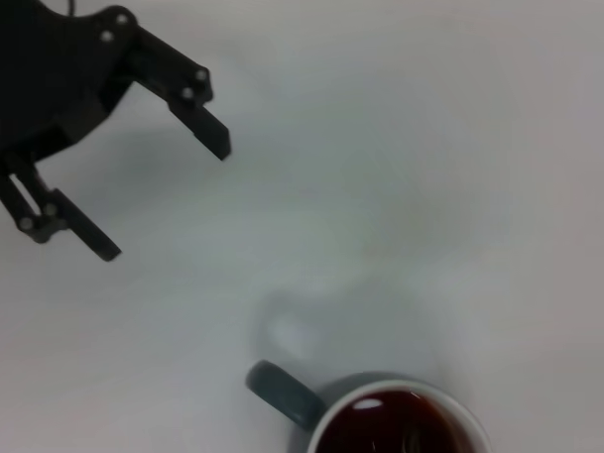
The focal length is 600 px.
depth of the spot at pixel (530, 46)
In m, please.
Its depth is about 0.402 m.
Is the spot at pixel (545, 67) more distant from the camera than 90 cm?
No
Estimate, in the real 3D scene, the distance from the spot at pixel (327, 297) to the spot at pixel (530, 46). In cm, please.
Just about 21.8 cm.
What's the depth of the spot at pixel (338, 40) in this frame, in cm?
I'd say 39.9 cm.
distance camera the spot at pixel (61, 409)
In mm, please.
323 mm.
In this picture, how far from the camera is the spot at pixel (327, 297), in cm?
Maybe 34.7 cm.
